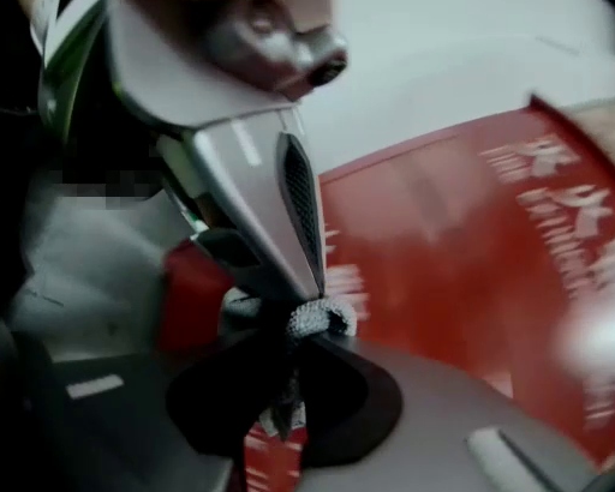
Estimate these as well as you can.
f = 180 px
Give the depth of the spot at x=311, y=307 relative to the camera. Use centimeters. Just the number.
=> 8.5
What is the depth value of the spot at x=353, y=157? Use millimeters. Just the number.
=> 402
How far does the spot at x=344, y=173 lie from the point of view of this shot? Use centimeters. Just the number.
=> 17.5
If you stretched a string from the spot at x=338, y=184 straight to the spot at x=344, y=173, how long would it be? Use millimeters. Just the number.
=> 15
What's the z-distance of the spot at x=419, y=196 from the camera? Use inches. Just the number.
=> 5.2
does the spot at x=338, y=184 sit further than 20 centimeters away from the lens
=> No.
